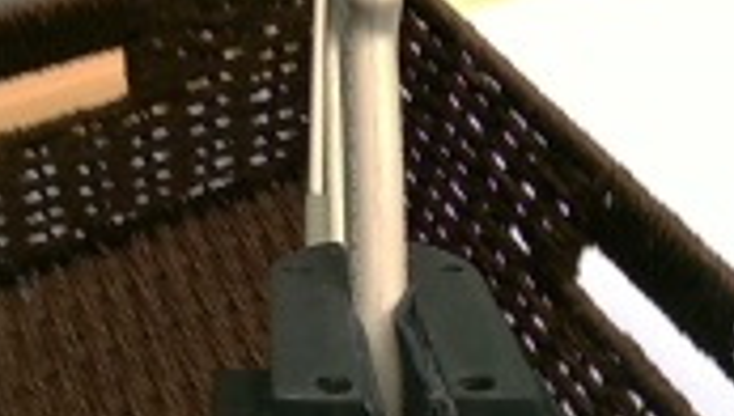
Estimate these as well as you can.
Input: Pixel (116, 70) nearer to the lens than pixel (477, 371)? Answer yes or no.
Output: no
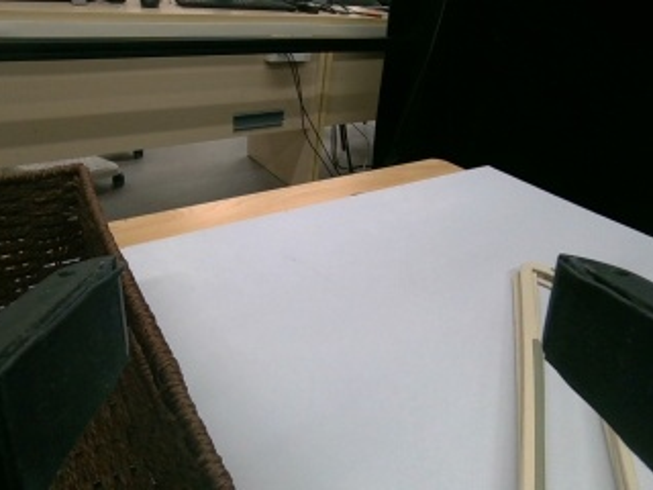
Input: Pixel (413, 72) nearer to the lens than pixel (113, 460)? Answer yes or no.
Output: no
